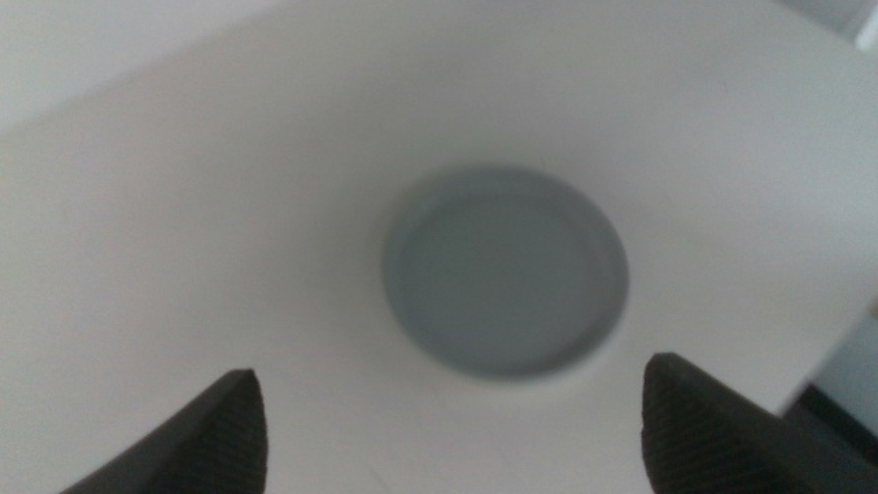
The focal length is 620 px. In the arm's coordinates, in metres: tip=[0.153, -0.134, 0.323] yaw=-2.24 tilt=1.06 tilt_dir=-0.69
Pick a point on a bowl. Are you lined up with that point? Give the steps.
Bowl: at (506, 269)
Where the gripper would land if lowered vertically: below the picture
Gap right in the picture ~ 0.052 m
Gap up in the picture ~ 0.228 m
Picture right, in the arm's axes = (cos(yaw), sin(yaw)) = (cos(-2.24), sin(-2.24)) = (-0.620, -0.784)
Picture up, in the arm's axes = (-sin(yaw), cos(yaw)) = (0.784, -0.620)
Move = gap right * picture right + gap up * picture up = 0.052 * (-0.620, -0.784) + 0.228 * (0.784, -0.620) = (0.147, -0.182) m
Target = tip + move = (0.153, -0.134) + (0.147, -0.182) = (0.300, -0.316) m
Distance to move = sqrt(0.147**2 + (-0.182)**2) = 0.234 m
Lined up (within 0.02 m)? 0.234 >= 0.02, so no
